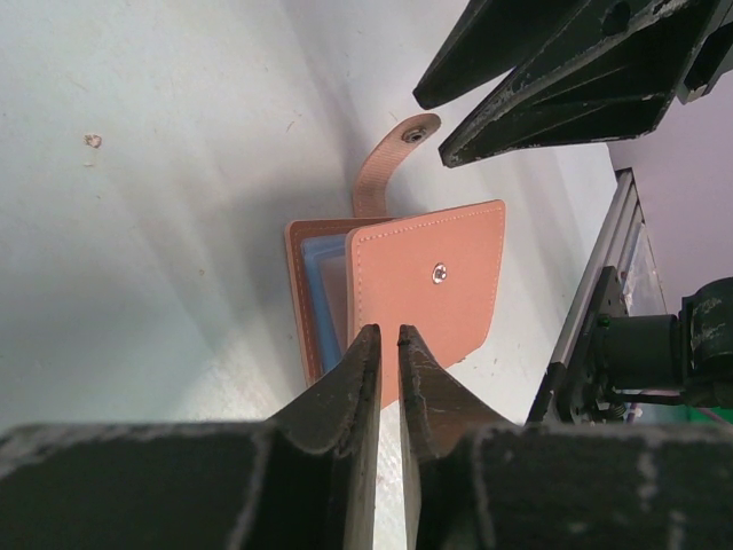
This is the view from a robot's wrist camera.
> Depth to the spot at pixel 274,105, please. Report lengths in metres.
0.19m.
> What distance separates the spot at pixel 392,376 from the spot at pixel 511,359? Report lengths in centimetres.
15cm.
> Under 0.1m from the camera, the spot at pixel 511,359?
No.
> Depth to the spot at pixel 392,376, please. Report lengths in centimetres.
18cm.
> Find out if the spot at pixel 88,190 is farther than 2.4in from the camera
Yes.
